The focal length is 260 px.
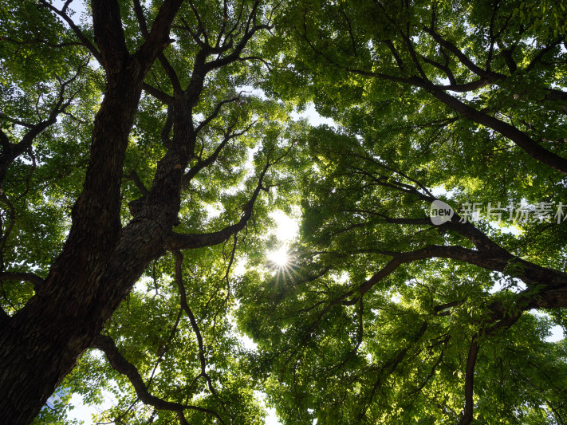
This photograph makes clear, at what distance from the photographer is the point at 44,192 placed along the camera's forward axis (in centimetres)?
841

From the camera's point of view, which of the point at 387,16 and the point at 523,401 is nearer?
the point at 387,16

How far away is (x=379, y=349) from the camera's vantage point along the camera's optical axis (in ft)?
27.7

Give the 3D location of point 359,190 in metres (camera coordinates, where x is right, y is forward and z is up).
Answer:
(2.29, 7.78, 0.67)

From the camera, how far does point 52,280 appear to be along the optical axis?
2.72 m

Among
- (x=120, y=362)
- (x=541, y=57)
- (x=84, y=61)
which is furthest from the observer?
(x=84, y=61)

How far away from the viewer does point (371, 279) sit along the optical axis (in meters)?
6.60

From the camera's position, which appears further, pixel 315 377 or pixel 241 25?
pixel 241 25

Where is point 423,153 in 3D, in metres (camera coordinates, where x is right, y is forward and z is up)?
(4.28, 7.89, 1.81)

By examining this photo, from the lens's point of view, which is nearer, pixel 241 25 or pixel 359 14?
pixel 359 14

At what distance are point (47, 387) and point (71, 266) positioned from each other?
1095mm

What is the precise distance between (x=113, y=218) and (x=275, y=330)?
589 cm

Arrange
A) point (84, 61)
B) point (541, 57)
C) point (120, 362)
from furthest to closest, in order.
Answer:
point (84, 61) → point (541, 57) → point (120, 362)

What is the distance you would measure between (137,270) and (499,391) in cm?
856

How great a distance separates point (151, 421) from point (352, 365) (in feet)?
15.8

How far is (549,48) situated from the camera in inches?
211

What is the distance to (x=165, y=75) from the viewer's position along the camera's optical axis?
342 inches

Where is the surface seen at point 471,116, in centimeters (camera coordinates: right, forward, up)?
(363, 494, 184)

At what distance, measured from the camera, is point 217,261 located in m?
9.06

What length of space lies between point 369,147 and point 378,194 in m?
1.57

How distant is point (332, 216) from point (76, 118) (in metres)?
9.14

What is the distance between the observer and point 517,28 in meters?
5.88

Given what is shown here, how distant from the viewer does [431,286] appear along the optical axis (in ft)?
26.8
